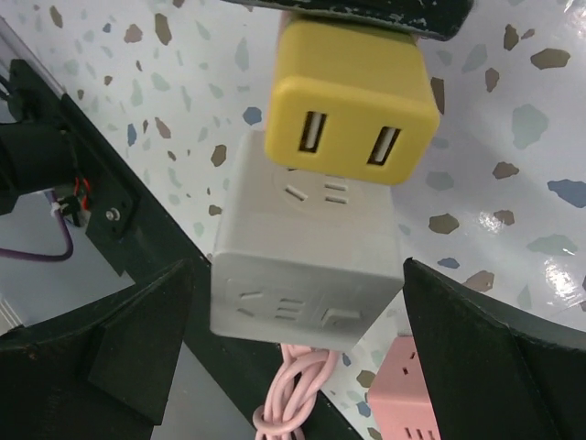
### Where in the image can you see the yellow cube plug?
(353, 92)

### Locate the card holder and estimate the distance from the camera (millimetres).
I don't see any card holder in this image.

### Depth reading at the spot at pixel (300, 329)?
It's about 126 millimetres away.

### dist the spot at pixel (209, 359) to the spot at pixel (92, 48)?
About 307 millimetres.

